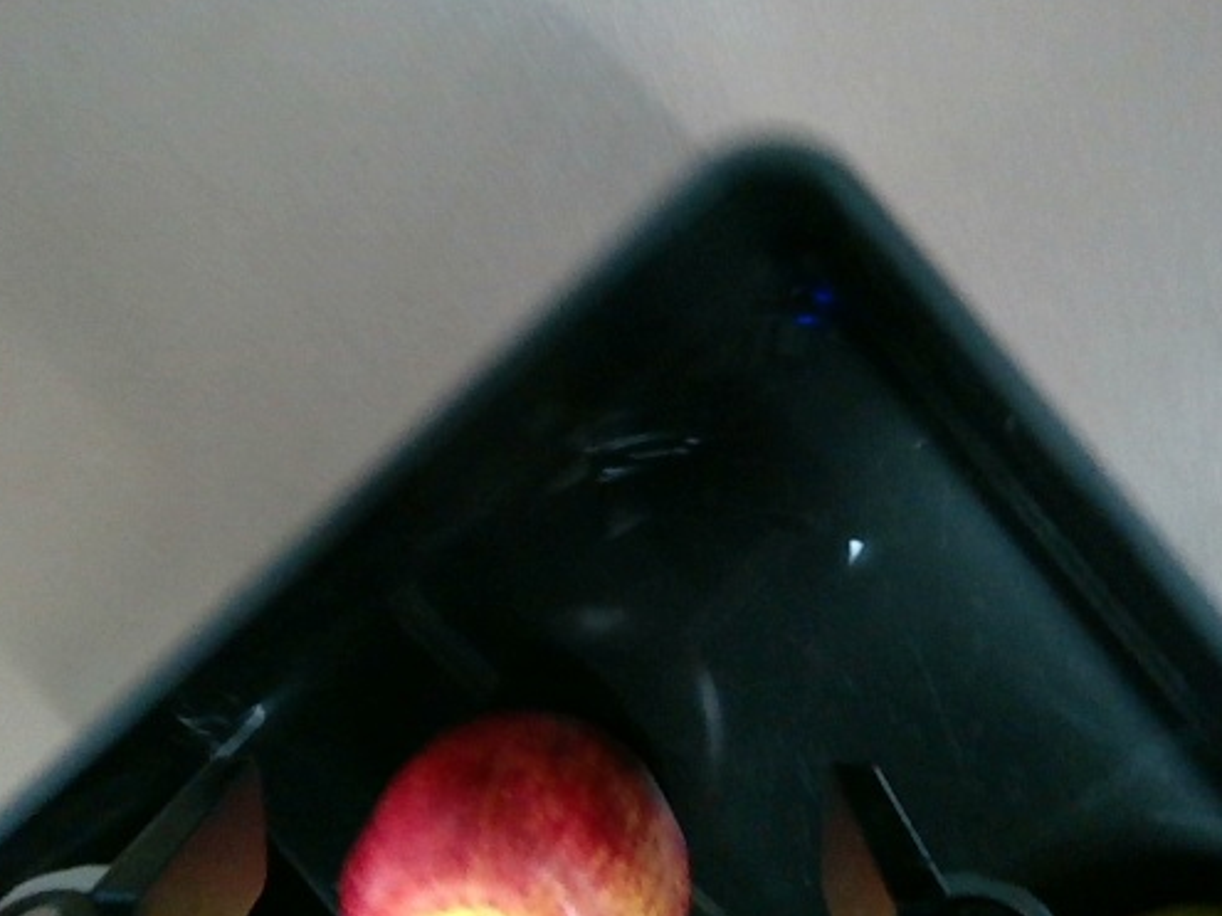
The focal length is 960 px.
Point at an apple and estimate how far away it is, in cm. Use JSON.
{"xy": [514, 872], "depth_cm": 18.6}
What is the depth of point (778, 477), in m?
0.225
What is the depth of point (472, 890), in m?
0.187
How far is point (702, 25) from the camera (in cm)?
21.3
